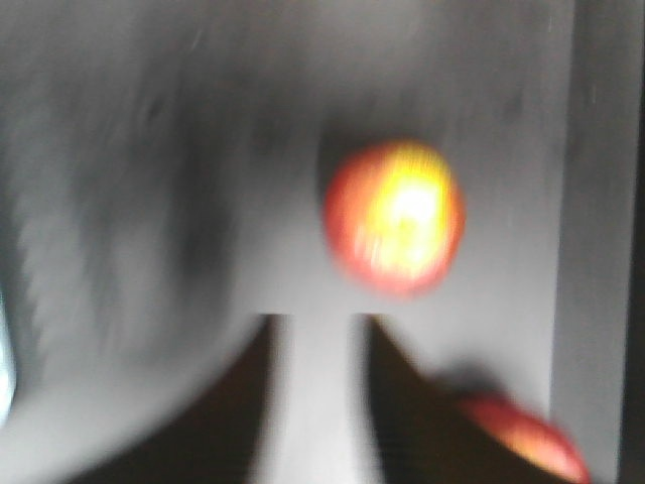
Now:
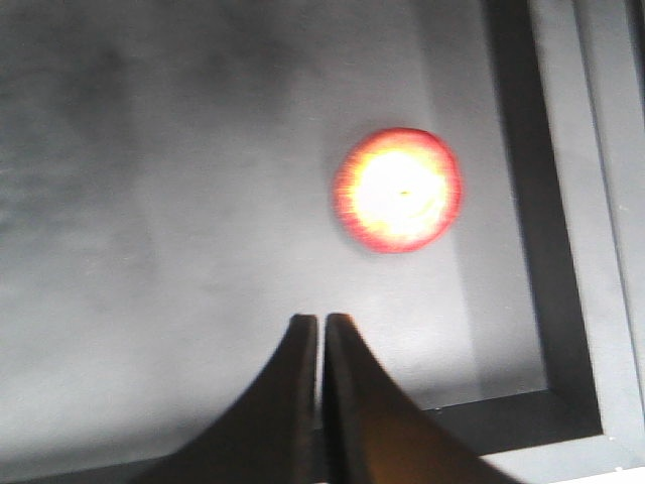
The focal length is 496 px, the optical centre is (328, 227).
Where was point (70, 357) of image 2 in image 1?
out of view
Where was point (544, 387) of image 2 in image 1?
out of view
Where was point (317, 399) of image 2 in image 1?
on the gripper
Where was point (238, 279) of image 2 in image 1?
out of view
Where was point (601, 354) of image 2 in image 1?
out of view
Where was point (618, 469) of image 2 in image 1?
out of view
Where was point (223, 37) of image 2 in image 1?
hidden
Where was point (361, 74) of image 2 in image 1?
[482, 317]
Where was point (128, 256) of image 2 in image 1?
hidden
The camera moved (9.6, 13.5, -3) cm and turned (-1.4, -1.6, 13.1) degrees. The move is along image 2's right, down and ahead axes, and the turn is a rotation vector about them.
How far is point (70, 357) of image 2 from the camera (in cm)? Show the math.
In image 1: out of view, so can't triangulate
Depth: about 37.0 cm
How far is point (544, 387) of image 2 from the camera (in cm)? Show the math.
In image 1: out of view, so can't triangulate
Depth: about 35.5 cm
